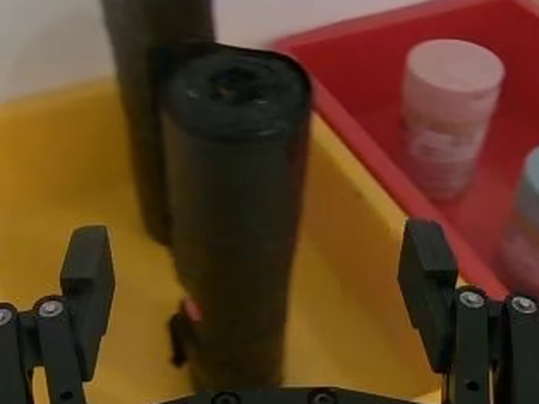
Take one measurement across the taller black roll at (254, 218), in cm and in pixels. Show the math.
Physical span ≈ 4.3 cm
Opposite edges: (172, 218), (299, 218)
Span in the image = 299 - 172 = 127 px
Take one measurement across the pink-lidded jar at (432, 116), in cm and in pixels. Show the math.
Physical span ≈ 4.6 cm
Opposite edges: (402, 109), (485, 128)
Span in the image = √((485 - 402)² + (128 - 109)²) = 85 px
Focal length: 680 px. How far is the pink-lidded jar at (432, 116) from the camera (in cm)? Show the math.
Distance = focal length × physical span / span in the image = 680 × 4.6 / 85 = 36.8 cm
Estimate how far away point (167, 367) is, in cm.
32.7
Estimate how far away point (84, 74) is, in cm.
35.9
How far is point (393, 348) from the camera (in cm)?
31.9
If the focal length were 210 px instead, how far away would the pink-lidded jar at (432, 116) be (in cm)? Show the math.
Distance = focal length × physical span / span in the image = 210 × 4.6 / 85 = 11.4 cm
